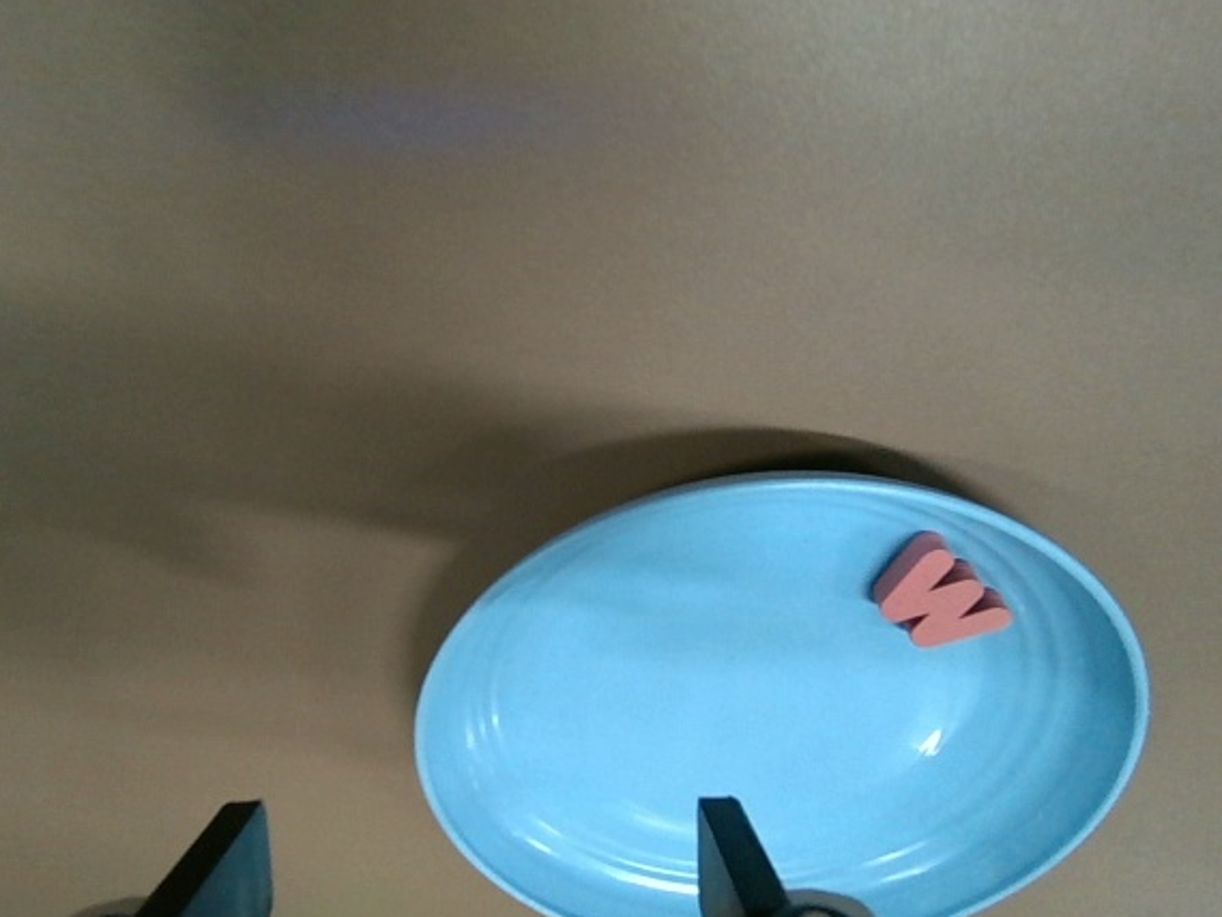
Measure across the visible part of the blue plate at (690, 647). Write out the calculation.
True size: about 18.8 cm
Edges: (418, 742), (1145, 678)
Size in pixels = sqrt((1145 - 418)^2 + (742 - 678)^2) = 730 px
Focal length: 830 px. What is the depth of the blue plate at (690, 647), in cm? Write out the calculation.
Depth = focal length * true size / size in pixels = 830 * 18.8 / 730 = 21.4 cm
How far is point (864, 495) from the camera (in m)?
0.195
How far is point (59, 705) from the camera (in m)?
0.275
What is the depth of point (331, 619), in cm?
24.5
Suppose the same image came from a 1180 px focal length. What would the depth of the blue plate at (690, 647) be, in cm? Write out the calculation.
Depth = focal length * true size / size in pixels = 1180 * 18.8 / 730 = 30.4 cm
